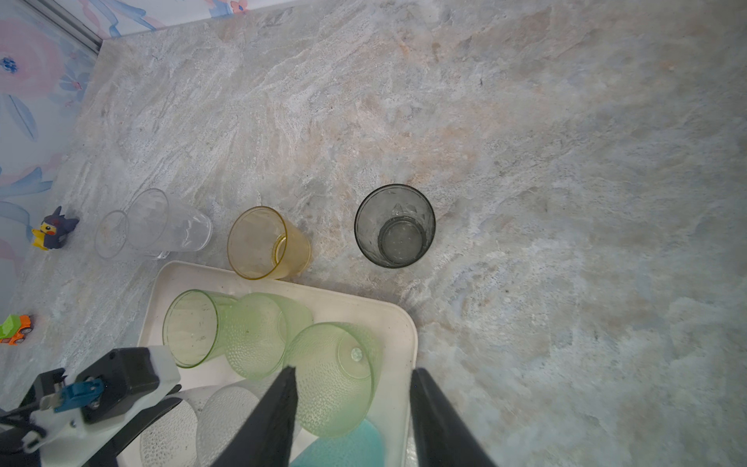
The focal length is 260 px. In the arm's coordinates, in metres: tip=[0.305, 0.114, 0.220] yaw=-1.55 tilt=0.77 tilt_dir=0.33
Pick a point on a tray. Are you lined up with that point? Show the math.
Tray: at (390, 323)
Going straight down, the gripper lands at: (404, 331)
Offset right in the picture ≈ -0.016 m
Offset up in the picture ≈ 0.008 m
Picture right, in the arm's axes = (cos(yaw), sin(yaw)) = (cos(-1.55), sin(-1.55)) = (0.021, -1.000)
Picture up, in the arm's axes = (-sin(yaw), cos(yaw)) = (1.000, 0.021)
Move = offset right × picture right + offset up × picture up = -0.016 × (0.021, -1.000) + 0.008 × (1.000, 0.021) = (0.008, 0.016) m
New position = tip + move = (0.305, 0.114) + (0.008, 0.016) = (0.313, 0.130) m
Length of the move = √(0.008² + 0.016²) = 0.018 m
Lined up (within 0.02 m)? 0.018 < 0.02, so yes
